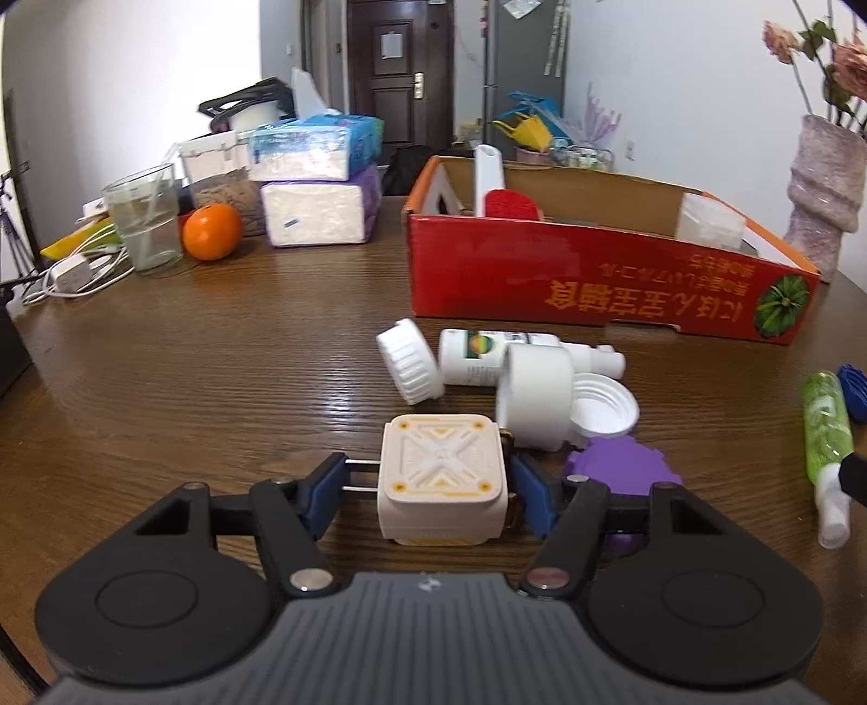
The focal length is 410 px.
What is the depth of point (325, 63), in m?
2.95
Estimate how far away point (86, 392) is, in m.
0.20
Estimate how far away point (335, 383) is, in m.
0.21
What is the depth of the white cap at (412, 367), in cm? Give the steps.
Physical size ≈ 3.6 cm
Edge pixels: (395, 326), (426, 399)
Size in pixels = √((426 - 395)² + (399 - 326)²) = 79 px
Distance from the camera = focal length · physical size / size in pixels = 410 · 3.6 / 79 = 18.7 cm
